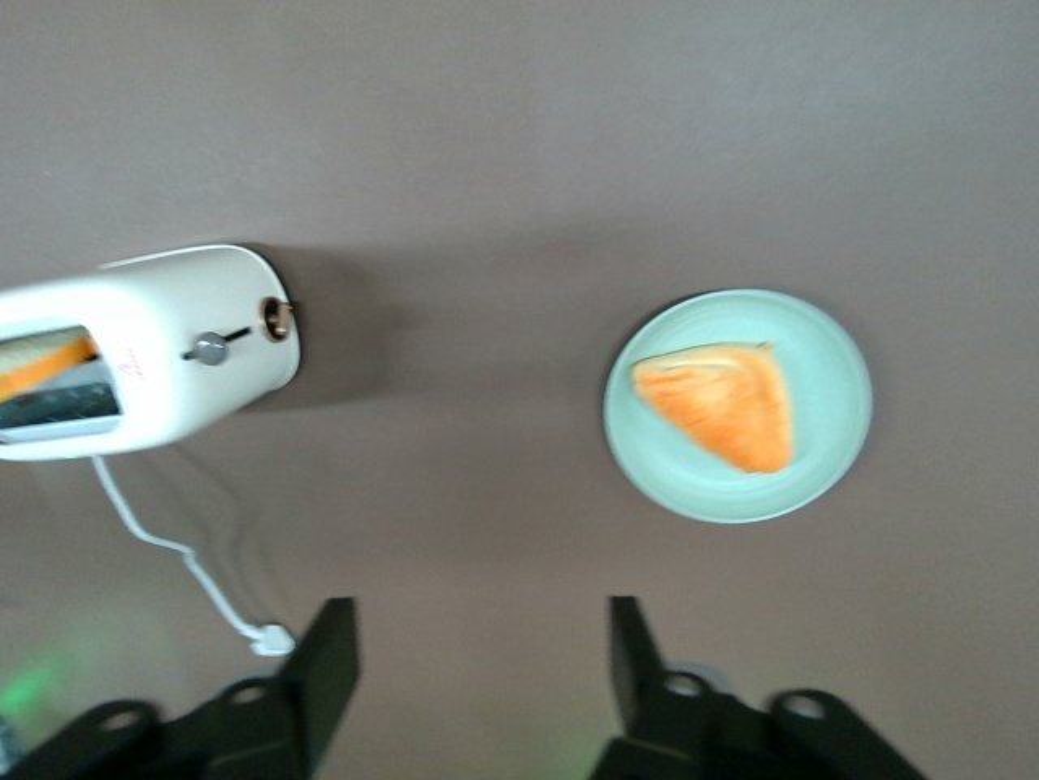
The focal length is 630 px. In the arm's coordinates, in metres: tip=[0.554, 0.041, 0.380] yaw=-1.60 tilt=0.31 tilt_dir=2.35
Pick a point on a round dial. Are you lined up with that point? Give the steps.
Round dial: pixel (278, 317)
Going straight down, the gripper lands at: (615, 298)
Offset right in the picture ≈ -0.280 m
Offset up in the picture ≈ -0.013 m
Picture right, in the arm's axes = (cos(yaw), sin(yaw)) = (cos(-1.60), sin(-1.60)) = (-0.029, -1.000)
Picture up, in the arm's axes = (-sin(yaw), cos(yaw)) = (1.000, -0.029)
Move = offset right × picture right + offset up × picture up = -0.280 × (-0.029, -1.000) + (-0.013) × (1.000, -0.029) = (-0.005, 0.280) m
New position = tip + move = (0.554, 0.041) + (-0.005, 0.280) = (0.549, 0.321) m
Distance to move = √((-0.005)² + 0.280²) = 0.280 m
Lined up (within 0.02 m)? 0.280 ≥ 0.02, so no
